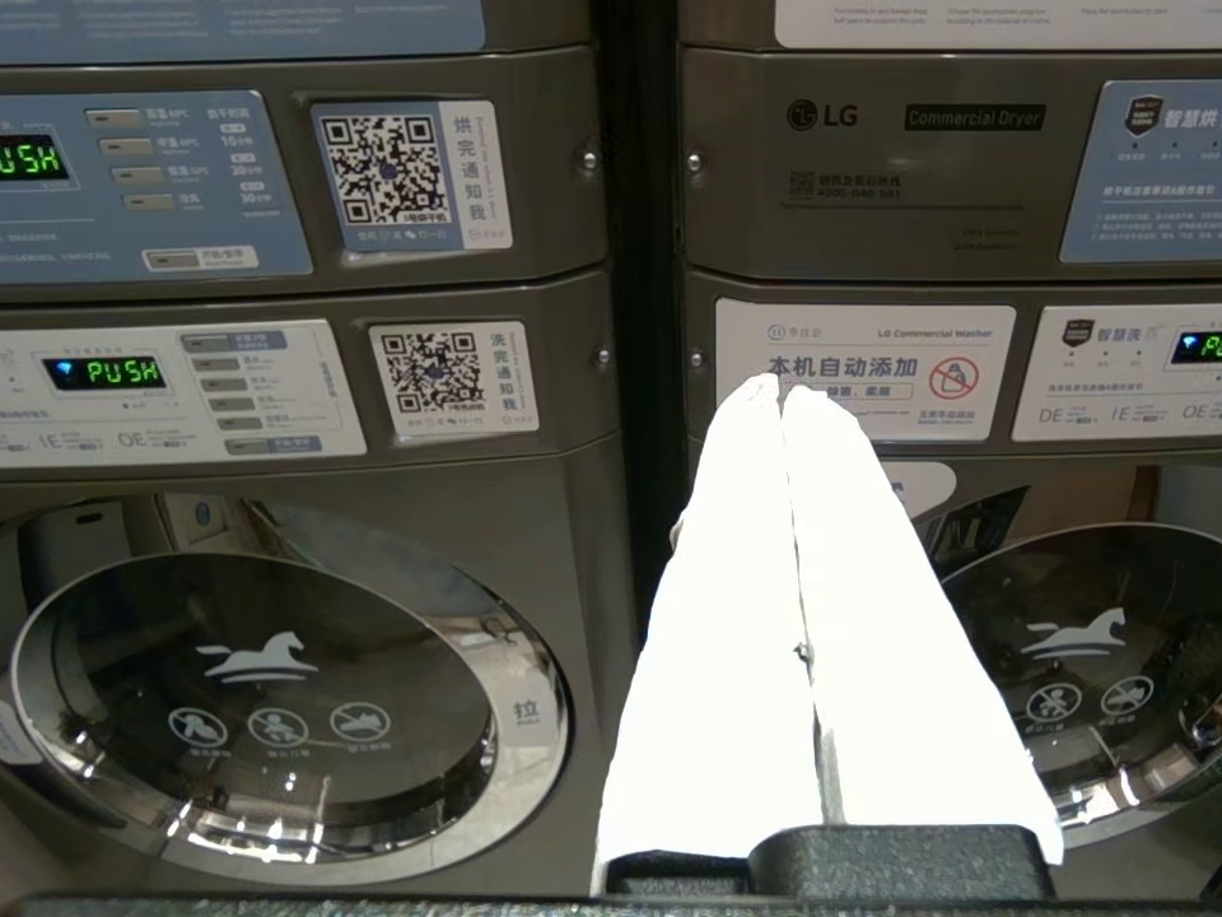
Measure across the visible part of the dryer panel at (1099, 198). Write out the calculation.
True span: about 13.2 cm
Edge pixels: (1099, 55), (1099, 280)
Span in pixels = 280 - 55 = 225 px
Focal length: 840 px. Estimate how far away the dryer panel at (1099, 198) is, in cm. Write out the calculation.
Distance from the camera = focal length * true span / span in pixels = 840 * 13.2 / 225 = 49.3 cm
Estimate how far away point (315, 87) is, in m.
0.445
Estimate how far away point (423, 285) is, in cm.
52.3
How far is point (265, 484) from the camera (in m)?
0.596
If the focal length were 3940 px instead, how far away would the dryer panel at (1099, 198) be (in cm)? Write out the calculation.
Distance from the camera = focal length * true span / span in pixels = 3940 * 13.2 / 225 = 231.1 cm
